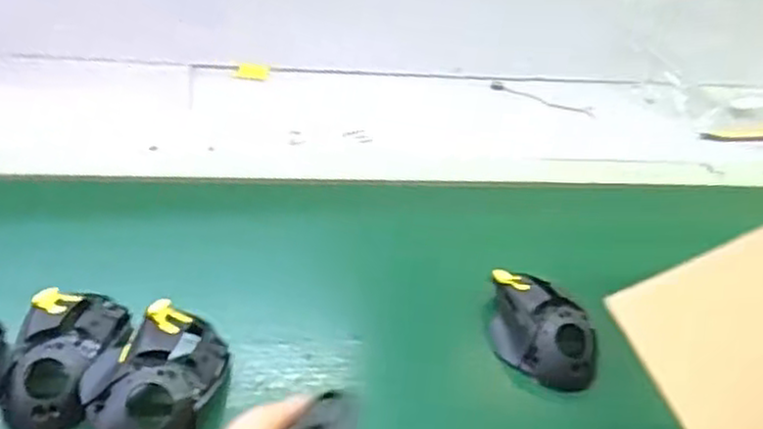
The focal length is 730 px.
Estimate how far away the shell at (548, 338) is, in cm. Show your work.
Endpoints: (489, 302), (597, 366)
Real size ≈ 9.2 cm
Size in the image = √((597 − 489)² + (366 − 302)²) = 126 px
Depth = focal length × real size / size in the image = 730 × 9.2 / 126 = 53.3 cm
